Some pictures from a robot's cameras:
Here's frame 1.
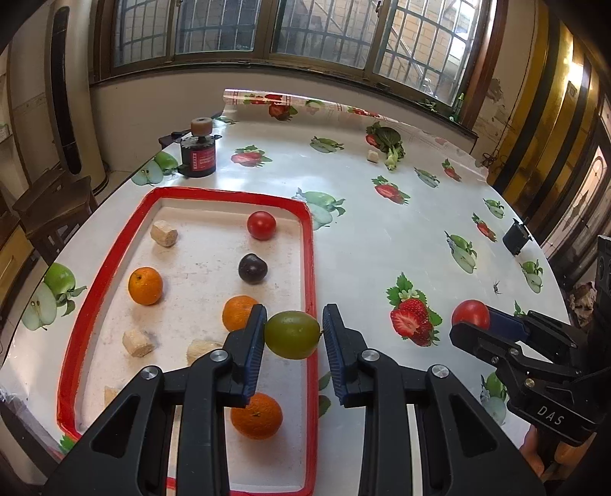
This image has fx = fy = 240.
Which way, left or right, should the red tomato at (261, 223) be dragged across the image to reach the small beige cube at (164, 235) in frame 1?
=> left
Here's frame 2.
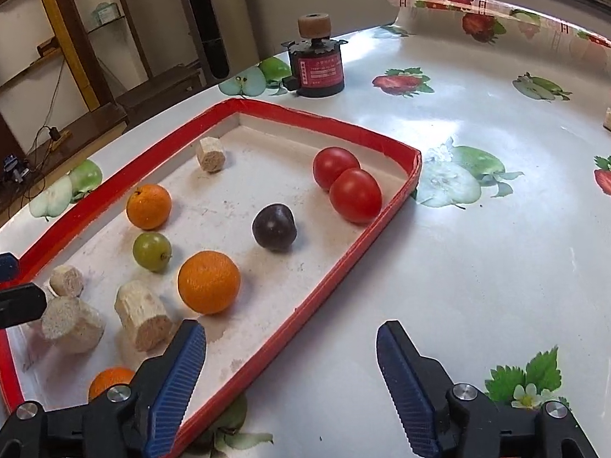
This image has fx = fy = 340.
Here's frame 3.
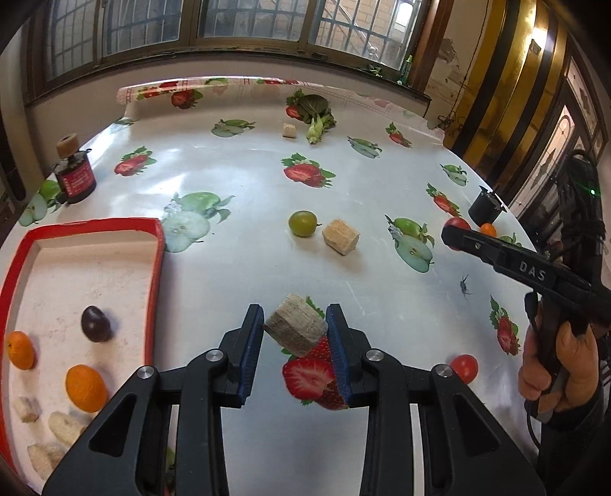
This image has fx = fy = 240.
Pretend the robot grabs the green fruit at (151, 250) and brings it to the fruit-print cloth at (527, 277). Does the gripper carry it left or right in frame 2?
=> right
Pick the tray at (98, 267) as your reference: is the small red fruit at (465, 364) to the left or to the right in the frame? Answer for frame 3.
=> right
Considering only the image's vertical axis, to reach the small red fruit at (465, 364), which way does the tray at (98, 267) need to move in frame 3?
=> down
